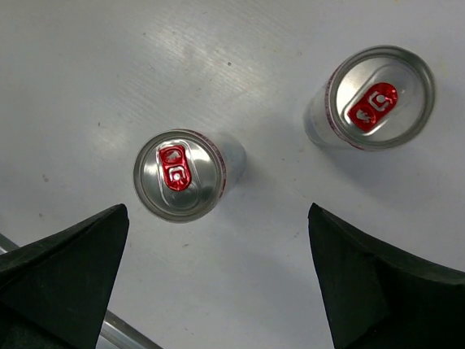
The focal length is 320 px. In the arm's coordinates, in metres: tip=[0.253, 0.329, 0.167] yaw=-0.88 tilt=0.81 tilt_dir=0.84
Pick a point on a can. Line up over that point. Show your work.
Can: at (375, 102)
Where the gripper would land: (250, 181)
Offset right in the image: about 0.075 m
Offset up in the image: about 0.053 m
Image right, in the arm's axes = (cos(yaw), sin(yaw)) = (cos(-0.88), sin(-0.88)) = (0.637, -0.771)
Image up, in the arm's axes = (-sin(yaw), cos(yaw)) = (0.771, 0.637)
Move = offset right * image right + offset up * image up = 0.075 * (0.637, -0.771) + 0.053 * (0.771, 0.637) = (0.089, -0.024) m
New position = tip + move = (0.253, 0.329) + (0.089, -0.024) = (0.342, 0.305) m
Distance to move = sqrt(0.089^2 + (-0.024)^2) = 0.092 m
Lined up to begin with (within 0.02 m)? 0.092 >= 0.02, so no
